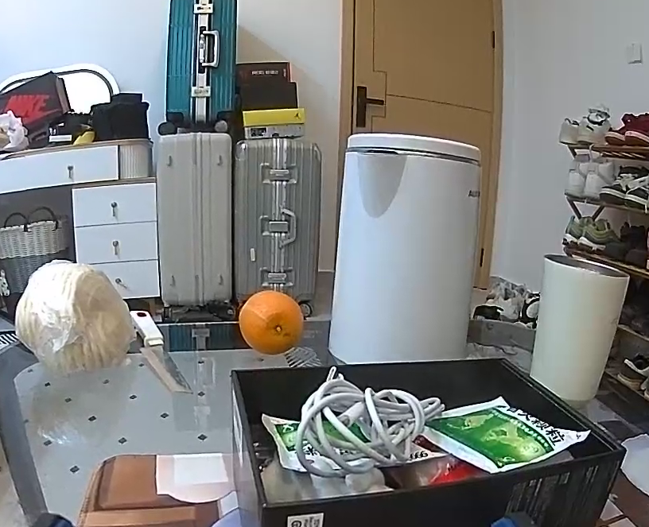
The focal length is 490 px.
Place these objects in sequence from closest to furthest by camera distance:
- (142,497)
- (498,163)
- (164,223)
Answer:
(142,497) < (164,223) < (498,163)

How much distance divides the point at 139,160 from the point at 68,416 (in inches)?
66.92

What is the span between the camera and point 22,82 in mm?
1862

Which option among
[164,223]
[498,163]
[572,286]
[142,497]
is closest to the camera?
[142,497]

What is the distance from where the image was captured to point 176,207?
1.863 m

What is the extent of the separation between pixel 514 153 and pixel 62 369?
8.602ft

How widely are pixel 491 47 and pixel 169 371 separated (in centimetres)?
275.0

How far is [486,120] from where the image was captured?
2.619m

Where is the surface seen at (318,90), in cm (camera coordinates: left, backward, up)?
(1.7, -236.7, 88.3)

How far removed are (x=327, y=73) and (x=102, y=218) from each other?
4.258 ft

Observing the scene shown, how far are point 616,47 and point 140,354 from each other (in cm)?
223.6

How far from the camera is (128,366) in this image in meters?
0.431

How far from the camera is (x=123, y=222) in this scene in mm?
1842

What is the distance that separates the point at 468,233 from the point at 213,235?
158.6 centimetres

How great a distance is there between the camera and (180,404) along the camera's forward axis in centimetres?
36.5

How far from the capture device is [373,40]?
7.793 ft

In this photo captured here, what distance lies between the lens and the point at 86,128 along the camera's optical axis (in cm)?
179.1

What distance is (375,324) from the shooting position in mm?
458

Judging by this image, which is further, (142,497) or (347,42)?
(347,42)

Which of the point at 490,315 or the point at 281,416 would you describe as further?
the point at 490,315

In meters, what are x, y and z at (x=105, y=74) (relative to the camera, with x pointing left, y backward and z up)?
(0.983, -2.025, 0.944)

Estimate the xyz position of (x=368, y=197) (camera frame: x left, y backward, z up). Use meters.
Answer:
(-0.040, -0.441, 0.061)
